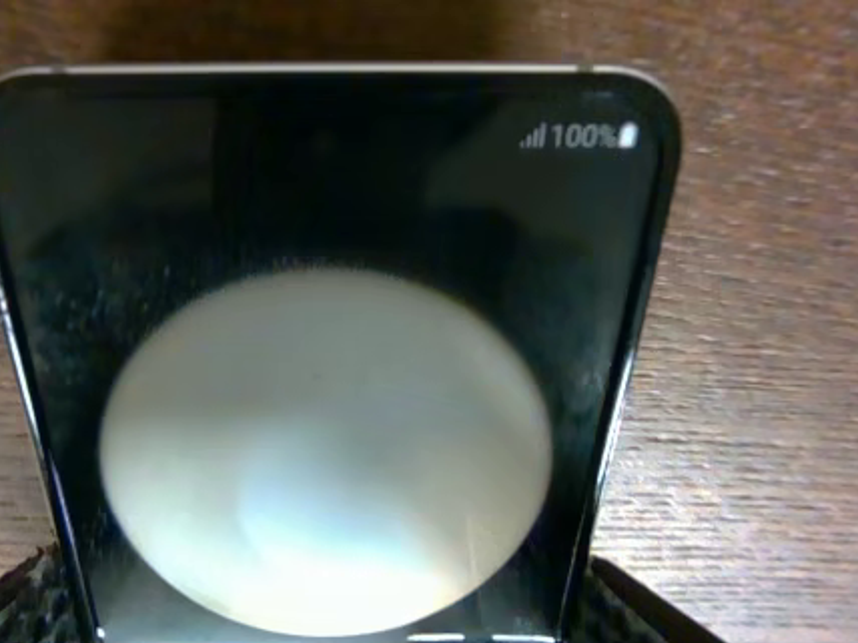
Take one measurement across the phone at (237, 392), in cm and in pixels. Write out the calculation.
Actual size ~ 7.3 cm
Edges: (23, 392), (622, 392)
Size in the image = 622 - 23 = 599 px
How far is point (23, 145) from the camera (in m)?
0.065
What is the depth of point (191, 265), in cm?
7.0
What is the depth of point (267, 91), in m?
0.065
